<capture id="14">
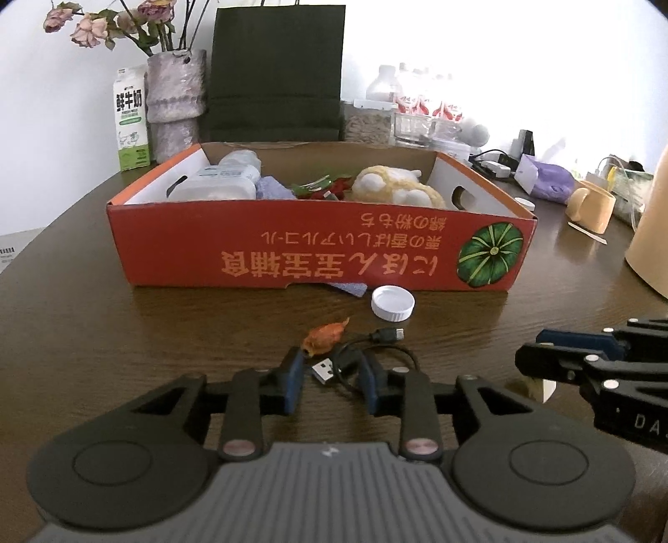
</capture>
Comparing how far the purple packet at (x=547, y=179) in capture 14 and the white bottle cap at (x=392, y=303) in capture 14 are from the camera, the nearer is the white bottle cap.
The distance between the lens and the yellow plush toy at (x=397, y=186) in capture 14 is 30 cm.
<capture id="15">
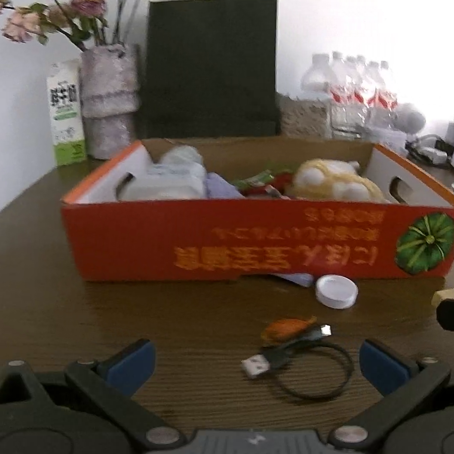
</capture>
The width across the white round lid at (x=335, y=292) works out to 3 cm.
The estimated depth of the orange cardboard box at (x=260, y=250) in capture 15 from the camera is 24 cm.
